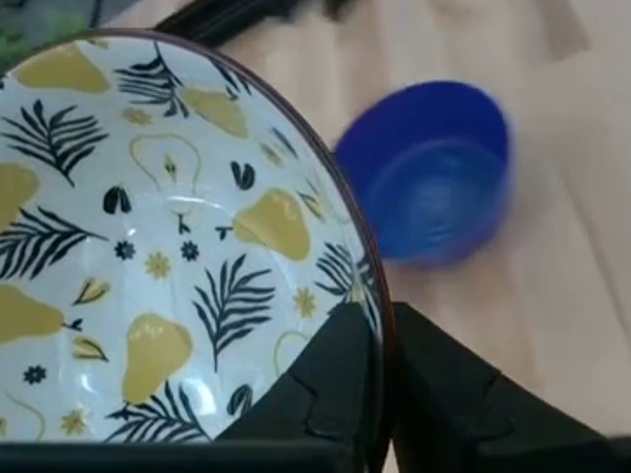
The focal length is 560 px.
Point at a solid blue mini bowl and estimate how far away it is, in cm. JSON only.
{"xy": [423, 149], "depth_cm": 38.3}
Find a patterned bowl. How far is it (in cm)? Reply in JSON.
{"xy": [139, 253], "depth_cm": 15.4}
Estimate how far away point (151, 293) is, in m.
0.154
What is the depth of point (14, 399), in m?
0.148
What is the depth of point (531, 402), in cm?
6.7
